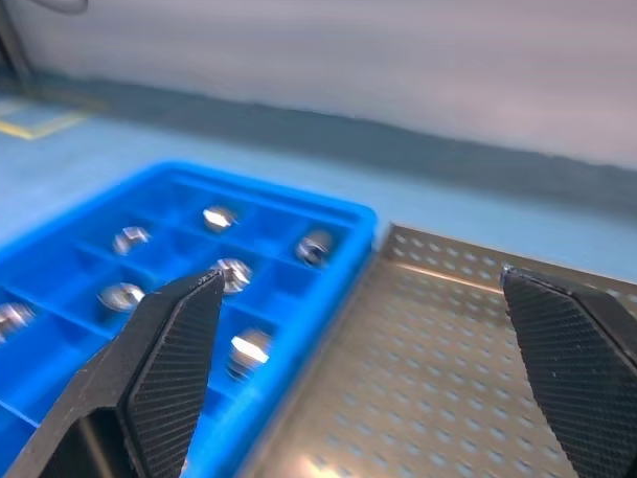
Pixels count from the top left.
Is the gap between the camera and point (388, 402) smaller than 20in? Yes.
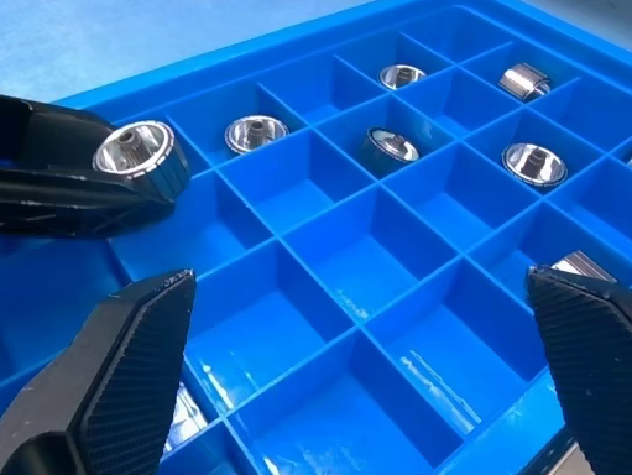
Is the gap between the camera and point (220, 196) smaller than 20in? Yes.
